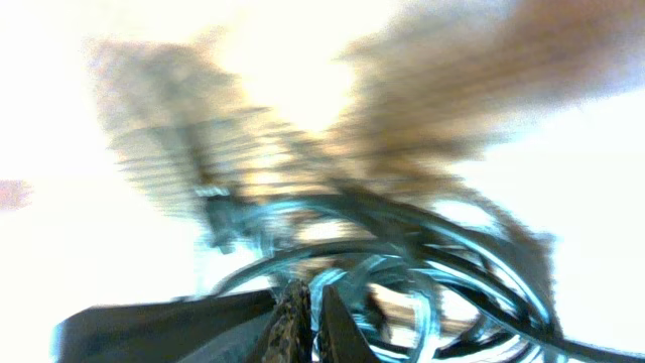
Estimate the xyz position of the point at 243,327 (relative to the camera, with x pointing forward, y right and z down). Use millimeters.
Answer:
(133, -31, 60)

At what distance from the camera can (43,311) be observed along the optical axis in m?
0.430

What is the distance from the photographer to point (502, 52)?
64 mm

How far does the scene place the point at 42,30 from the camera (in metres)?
0.128

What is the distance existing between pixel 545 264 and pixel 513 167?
0.032 m

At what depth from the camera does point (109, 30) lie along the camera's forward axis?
111 millimetres

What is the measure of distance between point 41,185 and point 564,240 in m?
0.300

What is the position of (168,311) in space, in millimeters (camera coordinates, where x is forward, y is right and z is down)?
(131, -61, 53)

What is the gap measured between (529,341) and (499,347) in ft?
0.036

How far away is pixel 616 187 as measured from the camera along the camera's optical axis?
0.226 feet

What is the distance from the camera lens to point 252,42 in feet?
0.290

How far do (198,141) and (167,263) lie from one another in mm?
119

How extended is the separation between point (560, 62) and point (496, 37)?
0.041 ft

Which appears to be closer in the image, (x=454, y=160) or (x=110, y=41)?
(x=454, y=160)

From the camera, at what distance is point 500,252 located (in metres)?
0.092

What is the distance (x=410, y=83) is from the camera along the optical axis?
7.6 cm

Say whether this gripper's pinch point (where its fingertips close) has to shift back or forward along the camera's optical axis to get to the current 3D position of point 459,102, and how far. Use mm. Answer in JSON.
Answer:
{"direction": "back", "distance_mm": 21}

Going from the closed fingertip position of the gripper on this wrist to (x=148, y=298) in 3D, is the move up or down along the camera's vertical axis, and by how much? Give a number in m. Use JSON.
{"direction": "down", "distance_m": 0.064}

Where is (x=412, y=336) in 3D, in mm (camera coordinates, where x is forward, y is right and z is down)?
(132, 38, 64)

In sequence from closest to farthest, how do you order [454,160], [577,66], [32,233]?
[577,66], [454,160], [32,233]

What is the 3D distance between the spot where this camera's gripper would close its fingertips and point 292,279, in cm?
5.7

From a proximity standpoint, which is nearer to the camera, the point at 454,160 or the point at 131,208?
the point at 454,160

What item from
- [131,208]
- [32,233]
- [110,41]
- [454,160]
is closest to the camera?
[454,160]

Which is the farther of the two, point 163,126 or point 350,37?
point 163,126

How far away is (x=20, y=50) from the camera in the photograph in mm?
143

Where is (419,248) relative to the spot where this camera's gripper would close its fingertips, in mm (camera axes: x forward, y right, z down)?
(10, 32, -13)

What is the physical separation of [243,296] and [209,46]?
105 millimetres
